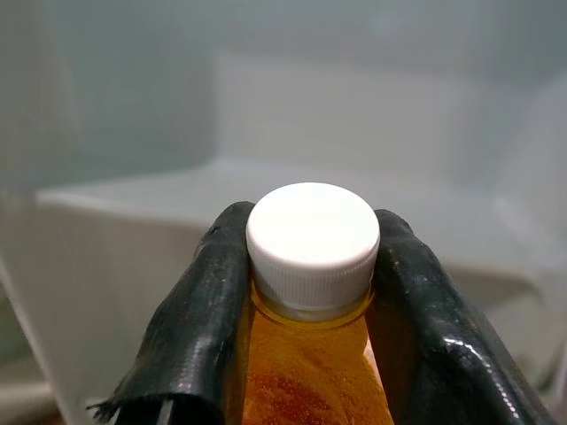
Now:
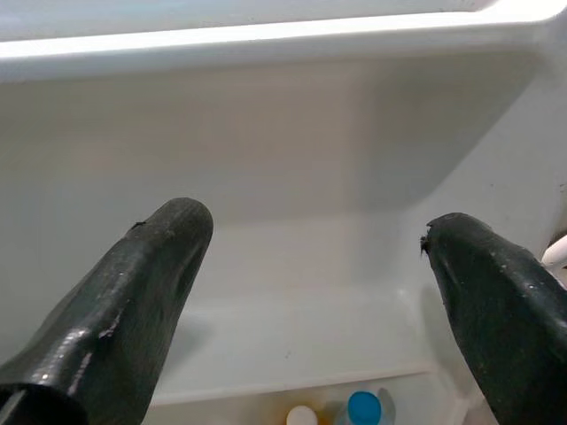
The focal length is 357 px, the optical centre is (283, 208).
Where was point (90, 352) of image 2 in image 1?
on the gripper
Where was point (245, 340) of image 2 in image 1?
hidden
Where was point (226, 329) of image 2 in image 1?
hidden
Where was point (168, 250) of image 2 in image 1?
on the gripper
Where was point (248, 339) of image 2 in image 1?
hidden
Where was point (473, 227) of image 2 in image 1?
on the gripper
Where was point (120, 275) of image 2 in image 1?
on the gripper
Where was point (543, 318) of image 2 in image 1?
on the gripper
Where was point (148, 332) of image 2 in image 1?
on the gripper
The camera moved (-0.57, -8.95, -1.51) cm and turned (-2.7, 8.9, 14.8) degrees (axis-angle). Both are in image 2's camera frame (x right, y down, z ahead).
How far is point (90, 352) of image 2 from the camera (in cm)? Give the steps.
Same point in image 1: it moves with the camera, so can't triangulate
Depth by eye ≈ 5.3 cm
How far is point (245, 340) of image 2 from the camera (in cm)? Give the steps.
Same point in image 1: hidden, so can't triangulate
Depth by eye ≈ 22.9 cm
